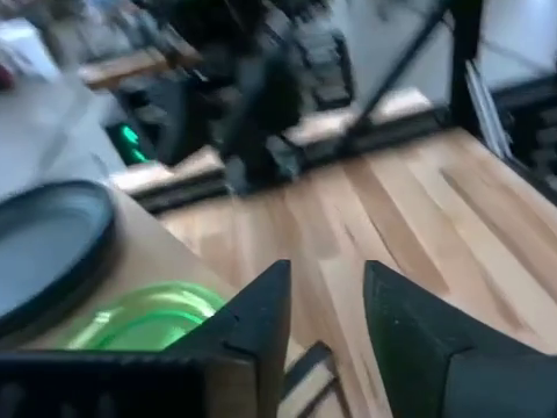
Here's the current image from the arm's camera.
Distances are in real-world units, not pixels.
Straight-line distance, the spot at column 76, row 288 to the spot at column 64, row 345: 4.3 cm.
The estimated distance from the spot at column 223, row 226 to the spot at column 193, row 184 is 13.0 cm.
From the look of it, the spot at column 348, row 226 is 53.6 cm from the camera.
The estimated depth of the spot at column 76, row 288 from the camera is 30.4 cm.
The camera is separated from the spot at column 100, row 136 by 291.9 cm.
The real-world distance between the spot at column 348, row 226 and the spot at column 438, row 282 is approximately 14.9 cm.
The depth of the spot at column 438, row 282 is 43.2 cm.
